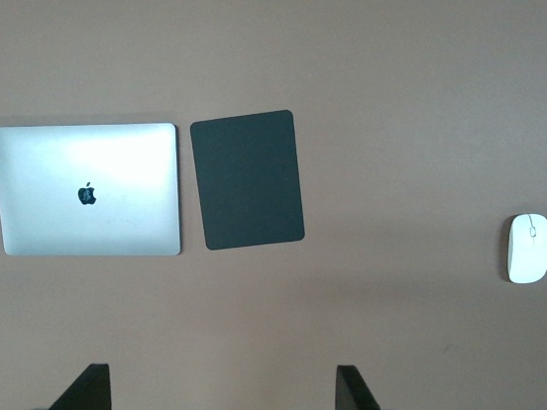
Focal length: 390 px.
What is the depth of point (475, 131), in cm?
59.4
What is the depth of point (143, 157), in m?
0.612
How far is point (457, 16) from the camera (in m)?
0.569
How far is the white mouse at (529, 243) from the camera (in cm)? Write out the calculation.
Physical size ≈ 11.1 cm
Opposite edges: (529, 214), (529, 282)
Size in the image = 282 − 214 = 68 px
Distance from the camera = focal length × physical size / size in the image = 390 × 11.1 / 68 = 63.7 cm
